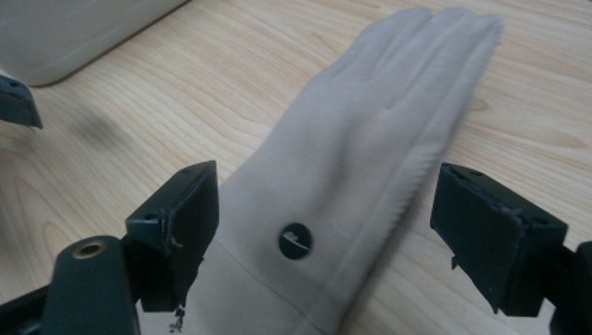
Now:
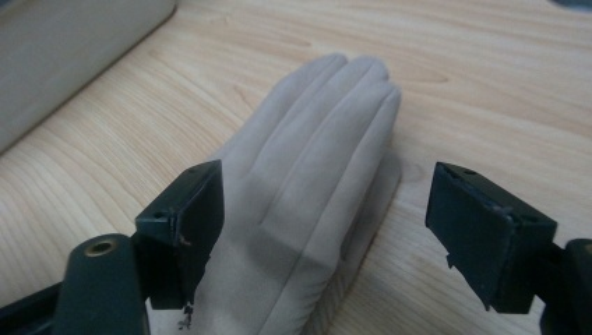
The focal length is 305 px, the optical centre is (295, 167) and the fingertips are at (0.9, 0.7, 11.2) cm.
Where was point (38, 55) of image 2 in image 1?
out of view
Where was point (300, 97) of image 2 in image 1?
[391, 44]
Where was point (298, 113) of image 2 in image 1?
[391, 57]
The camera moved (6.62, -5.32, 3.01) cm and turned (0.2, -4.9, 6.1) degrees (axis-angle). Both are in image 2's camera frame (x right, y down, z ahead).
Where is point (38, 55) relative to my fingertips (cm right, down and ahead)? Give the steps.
Match in image 1: out of view, so can't triangulate
Depth by eye ≈ 22.9 cm
Right of the camera ≈ -19.5 cm
Down from the camera ≈ -8.5 cm
Offset = (right, down, depth) - fingertips = (-19.5, -8.5, 22.9) - (0.9, 0.7, 11.2) = (-20.4, -9.2, 11.7) cm
Between the fingers? no
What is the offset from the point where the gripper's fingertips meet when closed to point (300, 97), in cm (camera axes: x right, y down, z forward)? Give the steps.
Match in image 1: (391, 44)
Lens distortion: small
Corrected for the turn = (391, 44) rotated by (-0.2, 4.9, -6.1) degrees = (406, 30)
Disparity in x = 406 - 300 = 106 px
Pixels from centre = 406 - 295 = 111 px
Depth = (focal length · move right - pixels from centre · move ahead) / disparity = (305 · 6.62 - 111 · 3.01) / 106 = (2019.1 - 334.11) / 106 = 1684.99 / 106 = 15.9 cm
Right of the camera = (x - centre x) · depth / focal length = (300 - 295) · 15.9 / 305 = 0.3 cm
Down from the camera = (y - centre y) · depth / focal length = (97 - 167) · 15.9 / 305 = -3.6 cm
Offset = (right, down, depth) - fingertips = (0.3, -3.6, 15.9) - (0.9, 0.7, 11.2) = (-0.6, -4.3, 4.7) cm
Between the fingers? no
